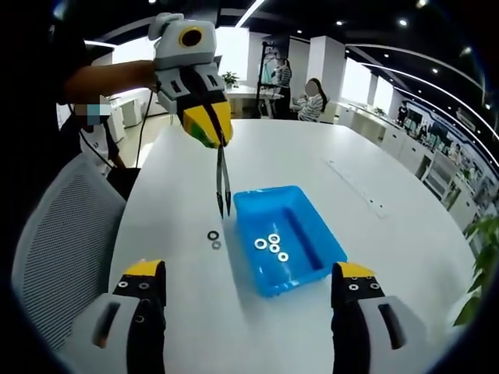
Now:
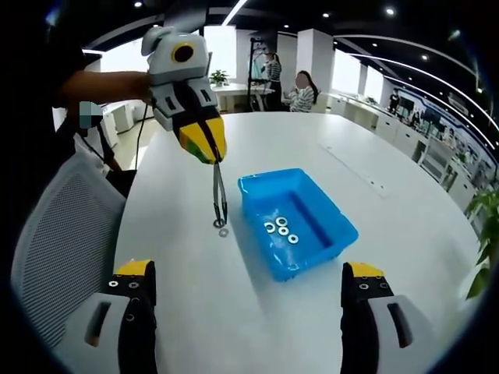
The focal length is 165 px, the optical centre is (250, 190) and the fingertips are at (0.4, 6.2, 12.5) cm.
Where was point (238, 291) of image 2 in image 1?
[226, 304]
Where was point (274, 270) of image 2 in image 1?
[261, 288]
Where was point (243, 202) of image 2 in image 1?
[237, 216]
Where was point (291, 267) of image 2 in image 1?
[279, 286]
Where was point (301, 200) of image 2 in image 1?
[295, 218]
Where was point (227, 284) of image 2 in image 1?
[215, 296]
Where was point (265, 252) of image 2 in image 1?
[254, 269]
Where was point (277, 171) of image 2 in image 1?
[273, 188]
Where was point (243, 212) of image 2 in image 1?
[236, 227]
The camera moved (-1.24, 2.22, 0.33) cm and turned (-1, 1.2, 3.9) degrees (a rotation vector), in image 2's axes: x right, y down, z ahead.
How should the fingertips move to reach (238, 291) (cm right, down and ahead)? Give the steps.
Match in image 1: (226, 304)
Lens distortion: too large to triangulate
Depth ≈ 17.6 cm
Right of the camera ≈ -1.4 cm
Down from the camera ≈ 12.4 cm
Offset = (right, down, depth) - fingertips = (-1.4, 12.4, 17.6) - (0.4, 6.2, 12.5) = (-1.8, 6.2, 5.1) cm
Between the fingers? no
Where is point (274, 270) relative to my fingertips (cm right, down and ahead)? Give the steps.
Match in image 1: (261, 288)
Lens distortion: too large to triangulate
Depth ≈ 17.9 cm
Right of the camera ≈ 2.8 cm
Down from the camera ≈ 9.6 cm
Offset = (right, down, depth) - fingertips = (2.8, 9.6, 17.9) - (0.4, 6.2, 12.5) = (2.4, 3.4, 5.4) cm
Between the fingers? no
